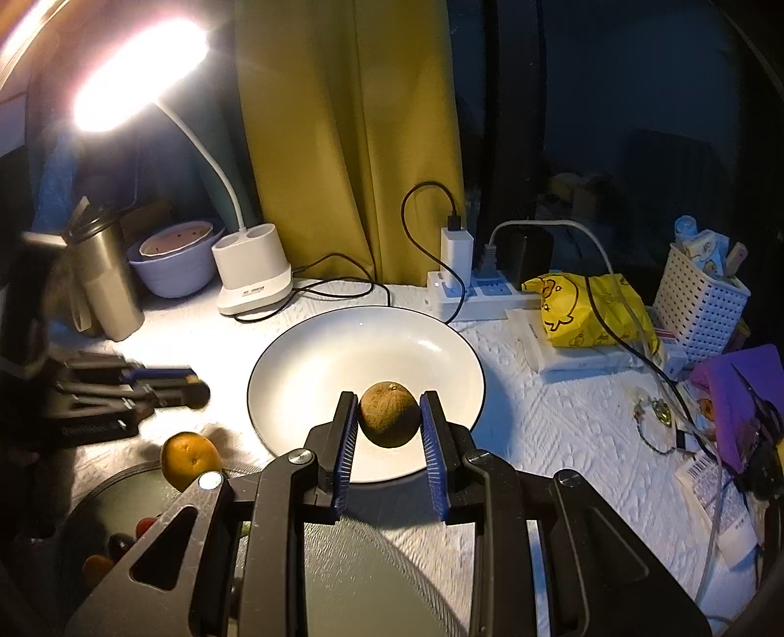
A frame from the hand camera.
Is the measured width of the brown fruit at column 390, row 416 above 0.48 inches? Yes.
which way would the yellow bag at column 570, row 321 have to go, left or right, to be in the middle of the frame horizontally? left
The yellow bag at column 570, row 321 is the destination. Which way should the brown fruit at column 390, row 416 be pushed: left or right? right
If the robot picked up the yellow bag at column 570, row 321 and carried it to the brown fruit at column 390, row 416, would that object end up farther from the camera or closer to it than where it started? closer
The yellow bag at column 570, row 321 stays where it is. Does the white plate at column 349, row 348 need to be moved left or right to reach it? right
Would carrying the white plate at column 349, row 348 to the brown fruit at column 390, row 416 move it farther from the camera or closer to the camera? closer
